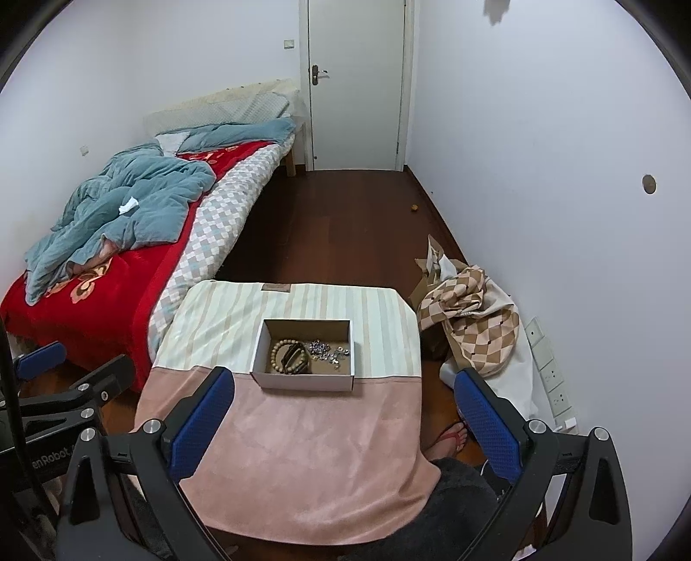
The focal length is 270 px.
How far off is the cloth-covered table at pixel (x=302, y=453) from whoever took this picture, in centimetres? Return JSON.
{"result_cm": 39.7}
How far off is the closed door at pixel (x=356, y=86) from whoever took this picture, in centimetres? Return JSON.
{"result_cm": 176.9}
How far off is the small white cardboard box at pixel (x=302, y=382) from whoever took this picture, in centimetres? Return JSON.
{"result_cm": 45.2}
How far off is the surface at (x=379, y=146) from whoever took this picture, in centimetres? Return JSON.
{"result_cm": 220.3}
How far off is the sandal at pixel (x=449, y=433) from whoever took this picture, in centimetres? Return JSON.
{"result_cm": 74.5}
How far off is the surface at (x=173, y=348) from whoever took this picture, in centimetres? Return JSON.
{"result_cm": 52.4}
